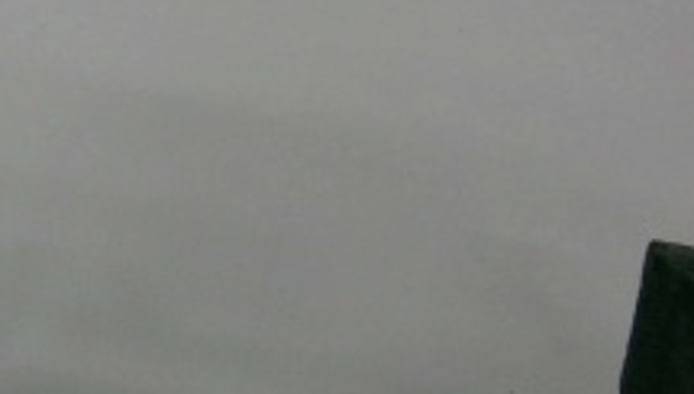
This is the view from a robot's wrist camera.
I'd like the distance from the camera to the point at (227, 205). The point at (227, 205) sits about 5.2 in away.
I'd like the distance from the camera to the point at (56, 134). The point at (56, 134) sits about 5.2 in away.
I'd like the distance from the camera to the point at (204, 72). The point at (204, 72) sits about 6.0 in away.
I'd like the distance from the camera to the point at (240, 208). The point at (240, 208) sits about 5.2 in away.
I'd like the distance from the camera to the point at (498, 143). The point at (498, 143) sits about 6.3 in away.
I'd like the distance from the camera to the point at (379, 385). The point at (379, 385) sits about 4.7 in away.
